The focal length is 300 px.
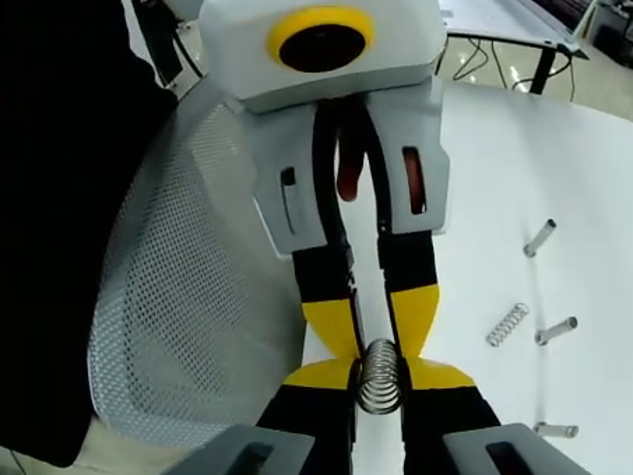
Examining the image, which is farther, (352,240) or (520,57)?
(520,57)

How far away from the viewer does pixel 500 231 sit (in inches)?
11.16

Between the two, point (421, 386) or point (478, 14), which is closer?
point (421, 386)

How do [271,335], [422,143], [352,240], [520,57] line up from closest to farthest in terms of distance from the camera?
[422,143], [271,335], [352,240], [520,57]

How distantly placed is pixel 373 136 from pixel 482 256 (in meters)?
0.23

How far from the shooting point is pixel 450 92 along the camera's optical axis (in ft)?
1.42

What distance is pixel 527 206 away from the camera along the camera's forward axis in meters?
0.29

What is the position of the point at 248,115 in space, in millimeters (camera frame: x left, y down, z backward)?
(30, -50, -113)

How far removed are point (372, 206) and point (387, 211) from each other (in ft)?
0.73

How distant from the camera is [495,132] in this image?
368 millimetres

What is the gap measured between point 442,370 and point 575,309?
26.2cm

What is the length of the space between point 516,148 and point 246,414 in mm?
462

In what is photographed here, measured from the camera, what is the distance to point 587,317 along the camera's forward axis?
0.21 meters

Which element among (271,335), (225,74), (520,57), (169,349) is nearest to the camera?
(225,74)

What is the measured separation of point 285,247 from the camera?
12.1cm

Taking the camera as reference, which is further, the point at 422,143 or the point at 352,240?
the point at 352,240

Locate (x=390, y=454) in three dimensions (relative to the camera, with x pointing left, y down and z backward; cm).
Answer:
(-5.3, 18.6, -19.7)

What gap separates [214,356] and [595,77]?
12.099ft

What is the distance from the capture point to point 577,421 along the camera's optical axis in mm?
158

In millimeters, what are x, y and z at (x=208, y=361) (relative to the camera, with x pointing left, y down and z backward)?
(86, 93, -203)

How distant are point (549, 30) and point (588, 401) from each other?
548 millimetres

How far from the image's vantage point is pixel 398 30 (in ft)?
0.20

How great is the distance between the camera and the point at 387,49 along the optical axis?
0.225ft
